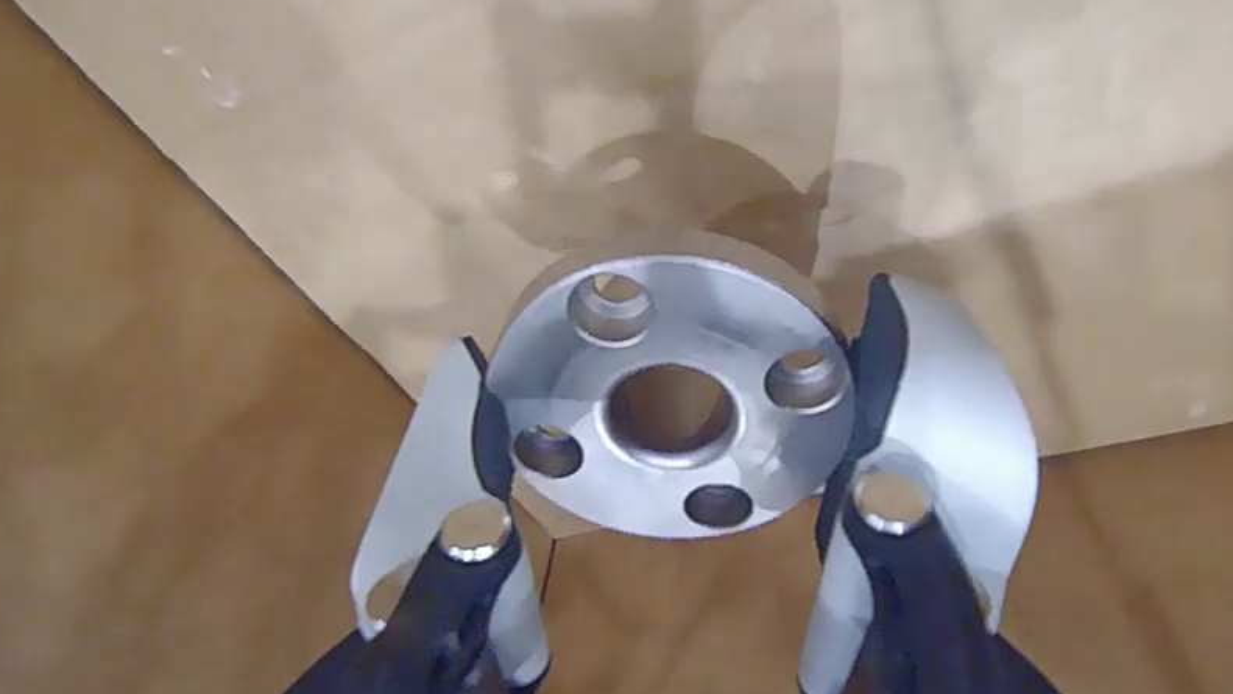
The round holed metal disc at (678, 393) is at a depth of 12 centimetres.
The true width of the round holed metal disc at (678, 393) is 5 centimetres.
